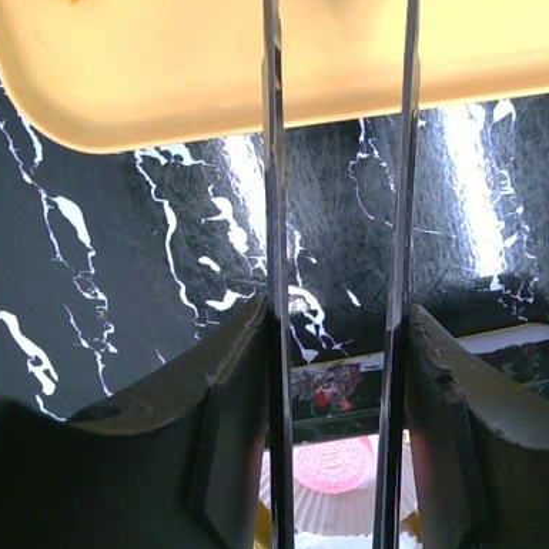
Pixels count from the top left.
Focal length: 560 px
Q1. Which way is the tray at (534, 7) from the gripper, left or right? Tell me briefly.
A1. For the tray at (534, 7), it's right.

Q2. Do you know how far the fingertips are from the pink cookie at (331, 467)? Tell me briefly.
A2. approx 6.9 in

Q3. depth of the tray at (534, 7)
Tell me briefly.
A3. Roughly 8.3 in.

